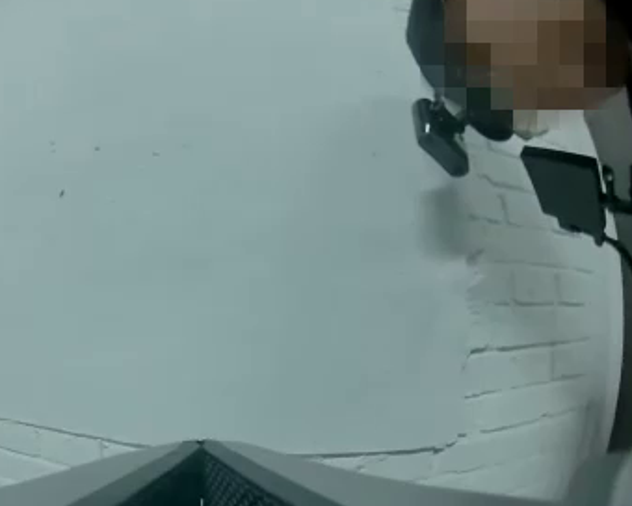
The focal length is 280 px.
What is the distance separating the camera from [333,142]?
16.17 inches

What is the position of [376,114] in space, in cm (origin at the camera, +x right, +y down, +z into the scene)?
(9.8, -20.8, 43.9)

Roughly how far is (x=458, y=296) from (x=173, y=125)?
466 mm

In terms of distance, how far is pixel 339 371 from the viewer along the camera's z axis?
342mm

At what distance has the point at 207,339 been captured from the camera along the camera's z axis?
1.029 ft

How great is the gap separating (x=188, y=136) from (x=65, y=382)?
401 millimetres

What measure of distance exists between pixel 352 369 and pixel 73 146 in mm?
530

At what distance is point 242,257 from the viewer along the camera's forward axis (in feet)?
1.135

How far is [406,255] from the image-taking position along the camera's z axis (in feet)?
1.294

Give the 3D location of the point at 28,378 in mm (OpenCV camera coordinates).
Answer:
(-410, 174, 237)

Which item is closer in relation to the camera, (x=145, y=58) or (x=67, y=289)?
(x=67, y=289)

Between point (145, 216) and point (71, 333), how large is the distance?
0.200m

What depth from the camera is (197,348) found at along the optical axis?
30.8 centimetres

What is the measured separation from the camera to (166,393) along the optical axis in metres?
0.286

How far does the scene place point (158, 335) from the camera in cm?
30.1

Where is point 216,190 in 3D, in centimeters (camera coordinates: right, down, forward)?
(-12.6, -8.6, 35.8)

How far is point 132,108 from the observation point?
0.362 m

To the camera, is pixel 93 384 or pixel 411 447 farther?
pixel 411 447

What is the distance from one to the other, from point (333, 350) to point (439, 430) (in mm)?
197

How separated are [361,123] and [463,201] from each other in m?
0.185

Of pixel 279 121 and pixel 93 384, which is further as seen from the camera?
pixel 279 121
